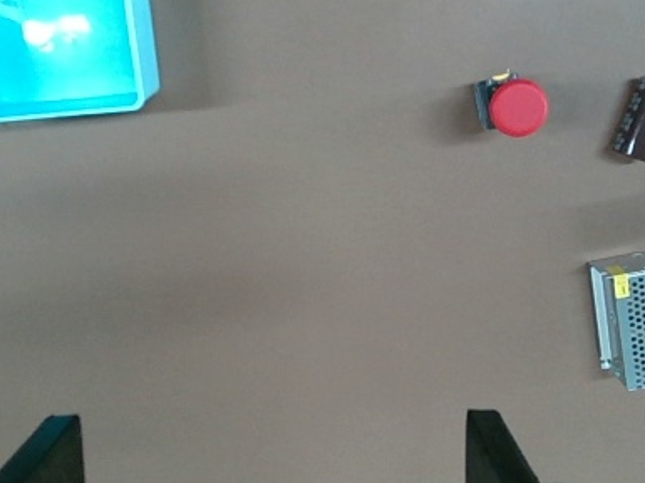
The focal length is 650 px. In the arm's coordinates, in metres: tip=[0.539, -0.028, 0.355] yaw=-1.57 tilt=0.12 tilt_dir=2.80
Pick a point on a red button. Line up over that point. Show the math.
Red button: pixel (520, 99)
Spot straight below the gripper: (324, 167)
Gap right in the picture ~ 0.134 m
Gap up in the picture ~ 0.058 m
Picture right, in the arm's axes = (cos(yaw), sin(yaw)) = (cos(-1.57), sin(-1.57)) = (0.001, -1.000)
Picture up, in the arm's axes = (-sin(yaw), cos(yaw)) = (1.000, 0.001)
Move = gap right * picture right + gap up * picture up = 0.134 * (0.001, -1.000) + 0.058 * (1.000, 0.001) = (0.058, -0.134) m
Goal = tip + move = (0.539, -0.028) + (0.058, -0.134) = (0.597, -0.162) m
Length of the move = sqrt(0.058**2 + (-0.134)**2) = 0.146 m
Lined up before moving (within 0.02 m)? 0.146 >= 0.02, so no
